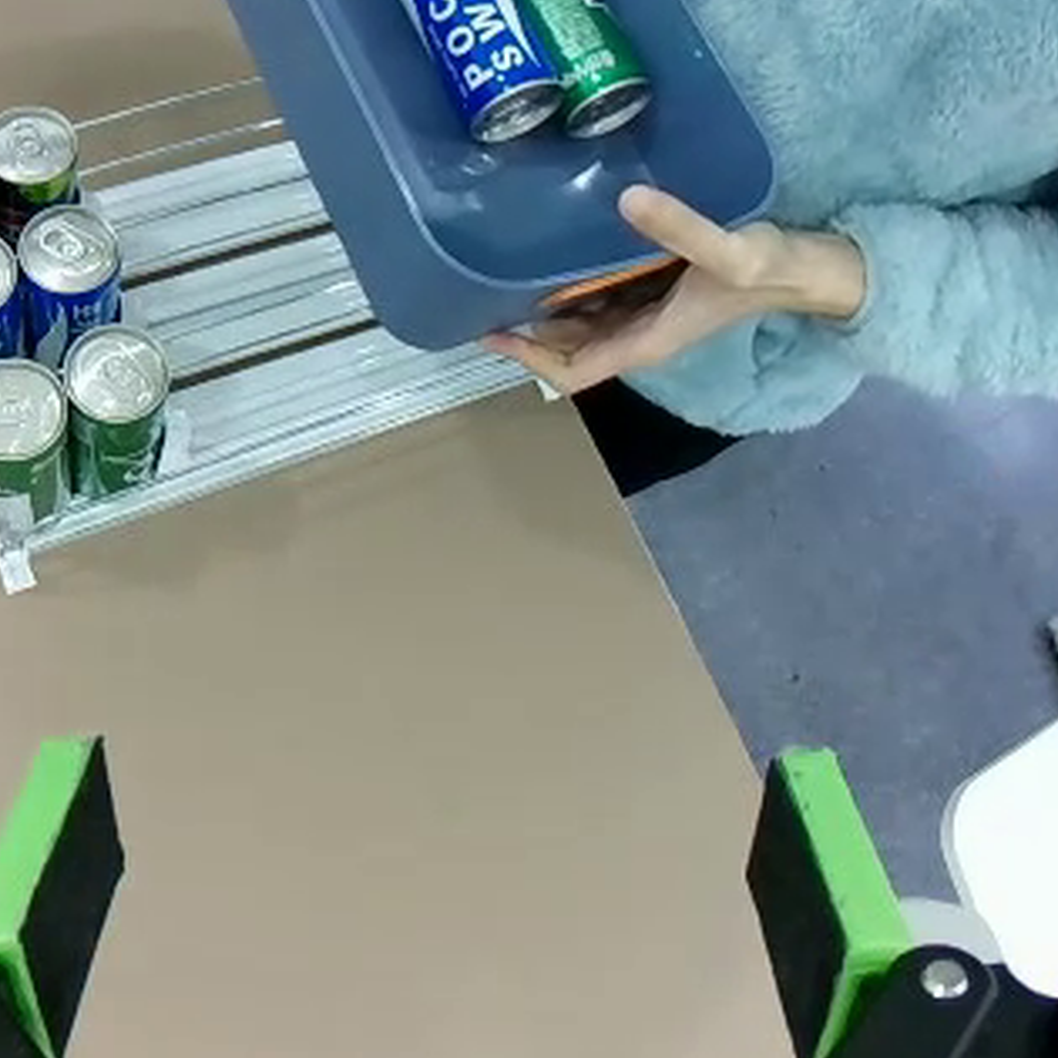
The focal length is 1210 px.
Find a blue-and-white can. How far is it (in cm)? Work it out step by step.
Pixel: (68, 246)
Opposite edges: (28, 287), (119, 287)
Size in pixels = 119 - 28 = 91 px
Real size ~ 4.6 cm
Depth = focal length * real size / size in pixels = 1210 * 4.6 / 91 = 61.2 cm
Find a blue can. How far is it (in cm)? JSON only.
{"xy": [488, 55], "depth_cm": 56.2}
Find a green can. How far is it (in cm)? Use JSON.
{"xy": [599, 68], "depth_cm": 57.3}
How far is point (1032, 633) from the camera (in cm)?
189.7
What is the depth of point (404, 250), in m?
0.503
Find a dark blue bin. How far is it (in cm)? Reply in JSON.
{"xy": [495, 236], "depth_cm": 58.5}
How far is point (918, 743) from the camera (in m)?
1.773
